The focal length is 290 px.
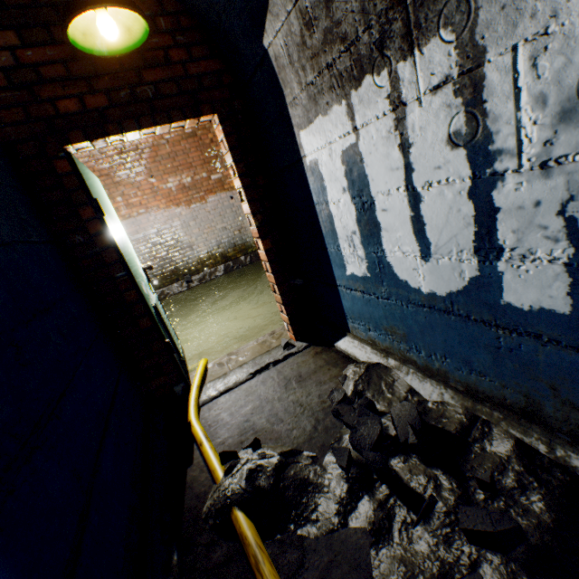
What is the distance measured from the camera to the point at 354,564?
115 cm

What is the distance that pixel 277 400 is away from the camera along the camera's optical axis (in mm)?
2211

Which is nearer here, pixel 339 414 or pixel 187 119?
pixel 339 414

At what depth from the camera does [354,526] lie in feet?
4.17

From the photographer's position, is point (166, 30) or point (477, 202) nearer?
point (477, 202)

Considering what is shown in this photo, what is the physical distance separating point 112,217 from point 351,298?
2.24 m

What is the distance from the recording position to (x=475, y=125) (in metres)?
1.00

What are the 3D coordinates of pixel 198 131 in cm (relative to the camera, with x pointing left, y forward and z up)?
(199, 634, 346)

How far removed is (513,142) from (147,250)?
688 cm

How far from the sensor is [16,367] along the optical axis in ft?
3.35

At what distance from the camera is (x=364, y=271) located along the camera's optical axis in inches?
75.8

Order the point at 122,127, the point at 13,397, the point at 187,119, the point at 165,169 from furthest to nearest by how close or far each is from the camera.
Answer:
the point at 165,169 → the point at 187,119 → the point at 122,127 → the point at 13,397

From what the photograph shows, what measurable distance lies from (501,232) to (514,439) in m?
0.96

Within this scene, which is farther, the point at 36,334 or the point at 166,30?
the point at 166,30

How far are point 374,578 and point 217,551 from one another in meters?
0.72

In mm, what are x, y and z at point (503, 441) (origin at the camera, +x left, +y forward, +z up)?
(-984, 1331, -701)

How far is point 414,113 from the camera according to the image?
1.17 meters

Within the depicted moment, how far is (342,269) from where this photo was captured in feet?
7.07

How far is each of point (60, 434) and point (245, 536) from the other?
0.91 meters

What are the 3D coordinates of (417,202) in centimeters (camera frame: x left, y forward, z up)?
(-59, 133, 40)

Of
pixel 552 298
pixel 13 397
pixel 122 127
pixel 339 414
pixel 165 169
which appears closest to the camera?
pixel 13 397

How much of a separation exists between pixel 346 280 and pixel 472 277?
997mm

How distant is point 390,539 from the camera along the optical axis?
1176mm
